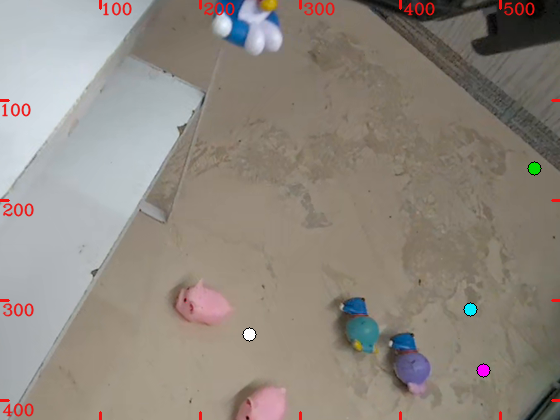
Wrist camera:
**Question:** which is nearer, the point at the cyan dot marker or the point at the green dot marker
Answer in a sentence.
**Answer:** It looks like the point at the cyan dot marker is nearer.

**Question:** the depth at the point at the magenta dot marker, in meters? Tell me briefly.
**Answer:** About 0.593 m from the camera.

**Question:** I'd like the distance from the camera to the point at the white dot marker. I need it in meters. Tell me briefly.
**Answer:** About 0.523 m.

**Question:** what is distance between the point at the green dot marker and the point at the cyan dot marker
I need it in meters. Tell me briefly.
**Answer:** Around 0.230 m.

